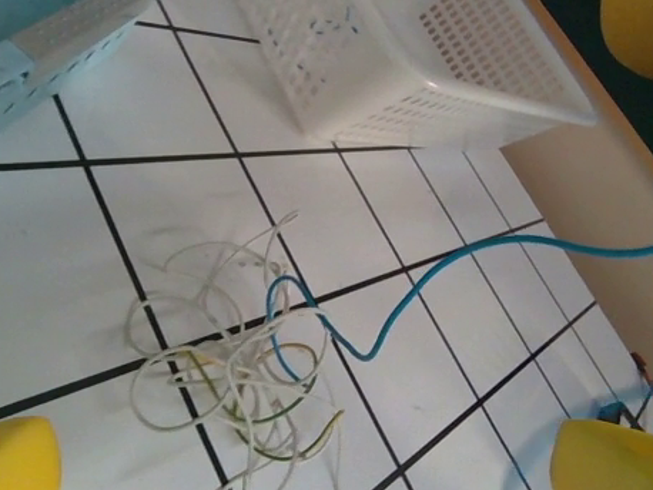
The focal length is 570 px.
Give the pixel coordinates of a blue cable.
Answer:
(412, 295)

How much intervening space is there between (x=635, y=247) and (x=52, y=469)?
0.666m

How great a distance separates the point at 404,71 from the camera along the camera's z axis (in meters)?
0.304

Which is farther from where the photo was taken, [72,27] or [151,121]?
[151,121]

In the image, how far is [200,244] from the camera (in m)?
0.283

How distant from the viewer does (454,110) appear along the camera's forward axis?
39.4 cm

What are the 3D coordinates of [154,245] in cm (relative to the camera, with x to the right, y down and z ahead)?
(-8.2, 0.0, 26.6)

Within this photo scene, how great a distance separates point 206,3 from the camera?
397 mm

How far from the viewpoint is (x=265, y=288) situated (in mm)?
298

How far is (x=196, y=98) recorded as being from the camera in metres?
0.338

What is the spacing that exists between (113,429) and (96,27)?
0.485 ft

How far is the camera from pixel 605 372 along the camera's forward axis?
1.731ft

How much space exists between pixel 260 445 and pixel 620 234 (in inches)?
21.30

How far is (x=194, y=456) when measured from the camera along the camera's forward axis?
0.227 metres

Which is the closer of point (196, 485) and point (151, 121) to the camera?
point (196, 485)

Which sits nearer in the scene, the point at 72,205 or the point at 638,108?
the point at 72,205

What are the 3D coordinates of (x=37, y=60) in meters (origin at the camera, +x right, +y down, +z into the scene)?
(-0.088, -0.057, 0.167)

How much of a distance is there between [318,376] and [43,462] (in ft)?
0.701
